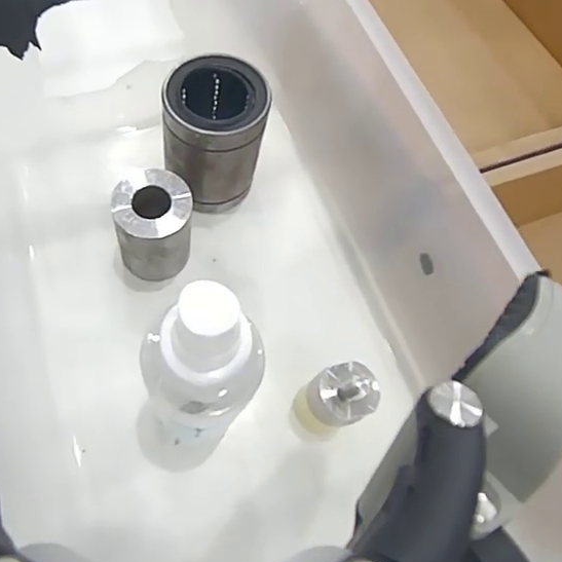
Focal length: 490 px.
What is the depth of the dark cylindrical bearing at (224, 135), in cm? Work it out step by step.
Real size ~ 4.7 cm
Edges: (162, 119), (260, 144)
Size in pixels = sqrt((260 - 162)**2 + (144 - 119)**2) = 101 px
Depth = focal length * real size / size in pixels = 490 * 4.7 / 101 = 22.8 cm
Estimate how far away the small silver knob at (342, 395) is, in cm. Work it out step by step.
Real size ~ 2.4 cm
Edges: (333, 366), (352, 423)
Size in pixels = sqrt((352 - 333)**2 + (423 - 366)**2) = 60 px
Depth = focal length * real size / size in pixels = 490 * 2.4 / 60 = 19.6 cm
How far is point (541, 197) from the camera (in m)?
0.252
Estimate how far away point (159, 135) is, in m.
0.298
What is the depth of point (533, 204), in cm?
25.8
